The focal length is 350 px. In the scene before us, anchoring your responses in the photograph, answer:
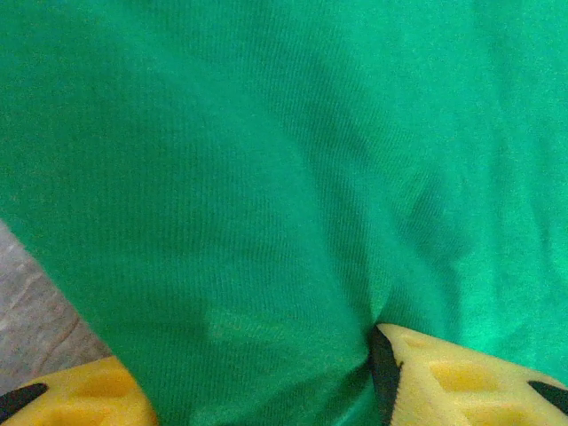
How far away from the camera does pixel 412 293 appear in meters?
0.103

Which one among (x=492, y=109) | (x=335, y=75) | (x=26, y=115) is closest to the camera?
(x=26, y=115)

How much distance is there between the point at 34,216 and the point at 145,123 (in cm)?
3.0

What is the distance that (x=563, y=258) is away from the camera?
0.454 feet

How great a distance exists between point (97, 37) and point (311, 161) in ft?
0.188

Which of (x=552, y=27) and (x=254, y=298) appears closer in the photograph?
(x=254, y=298)

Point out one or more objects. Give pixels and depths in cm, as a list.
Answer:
- green tee (265, 160): 8.8 cm

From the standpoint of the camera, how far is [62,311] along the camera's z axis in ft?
0.265

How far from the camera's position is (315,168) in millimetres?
96

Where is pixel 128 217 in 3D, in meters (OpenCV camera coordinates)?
(-0.033, 0.001, 0.075)

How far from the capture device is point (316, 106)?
3.71 inches

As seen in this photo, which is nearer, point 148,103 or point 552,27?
point 148,103

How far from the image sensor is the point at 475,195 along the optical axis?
0.119 metres

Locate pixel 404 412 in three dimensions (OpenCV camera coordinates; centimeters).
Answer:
(2.5, 3.9, 6.9)

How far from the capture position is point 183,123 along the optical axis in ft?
0.254

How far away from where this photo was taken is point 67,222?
0.073 m

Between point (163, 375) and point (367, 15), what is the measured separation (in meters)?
0.103

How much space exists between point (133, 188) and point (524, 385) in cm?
8.4
